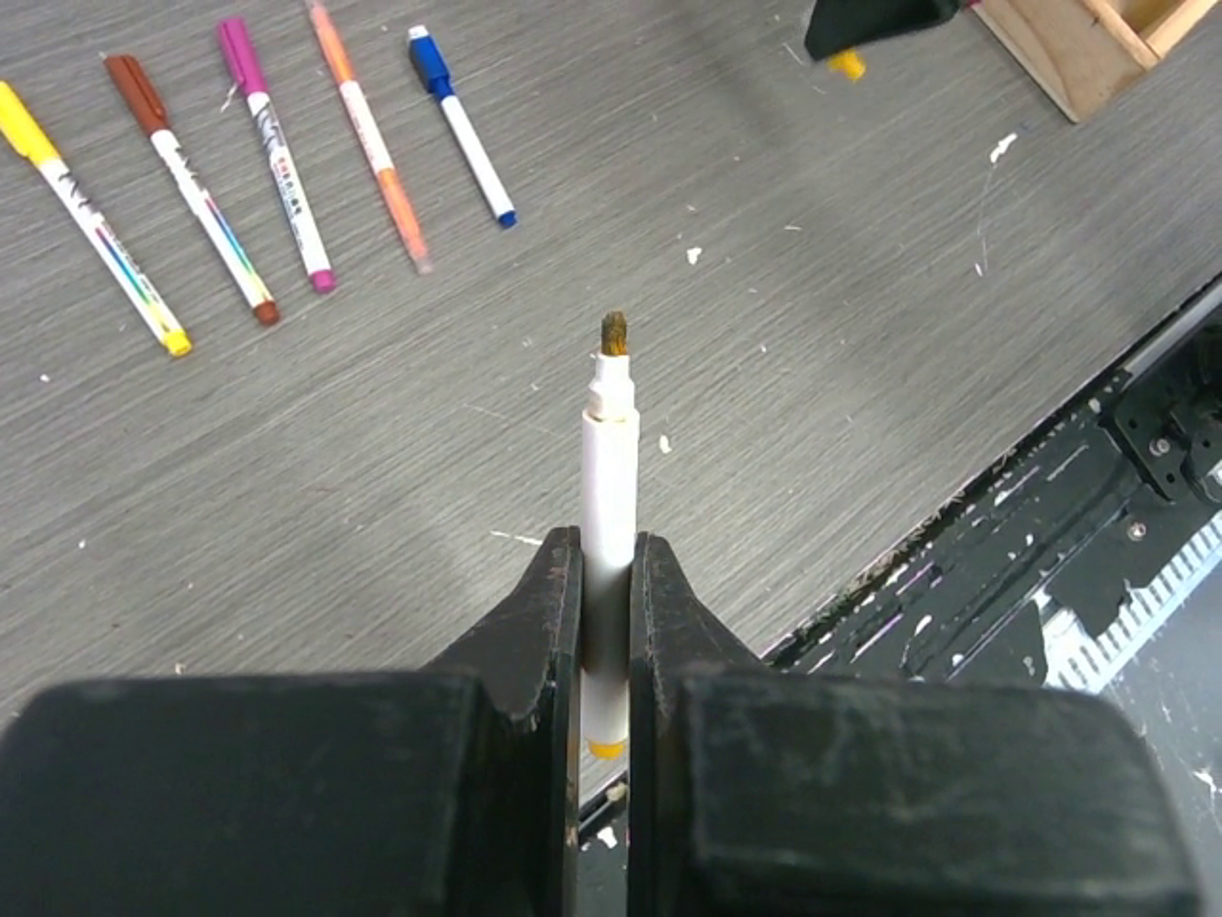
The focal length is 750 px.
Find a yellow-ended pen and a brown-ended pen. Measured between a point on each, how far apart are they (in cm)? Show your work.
Yellow-ended pen: pixel (128, 277), depth ≈ 32.1 cm
Brown-ended pen: pixel (128, 77), depth ≈ 33.4 cm
Difference across the image ≈ 9.4 cm
Depth difference = 33.4 - 32.1 = 1.3 cm
Total distance = √(difference across the image² + depth difference²) = √(9.4² + 1.3²) = 9.5 cm
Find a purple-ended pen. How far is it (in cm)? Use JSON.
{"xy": [235, 39], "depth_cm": 35.0}
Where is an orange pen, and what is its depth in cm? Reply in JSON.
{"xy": [333, 48], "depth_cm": 36.5}
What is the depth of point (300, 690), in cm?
3.3
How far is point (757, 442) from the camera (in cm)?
39.3
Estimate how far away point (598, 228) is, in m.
0.39
